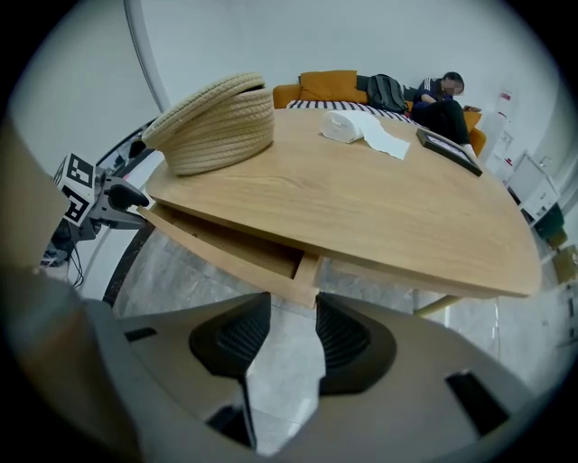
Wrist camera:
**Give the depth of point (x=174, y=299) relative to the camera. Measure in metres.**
Approximately 0.483 metres.

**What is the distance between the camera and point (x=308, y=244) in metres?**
Approximately 0.093 metres.

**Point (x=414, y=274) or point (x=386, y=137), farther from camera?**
Point (x=386, y=137).

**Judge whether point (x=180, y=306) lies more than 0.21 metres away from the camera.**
Yep.

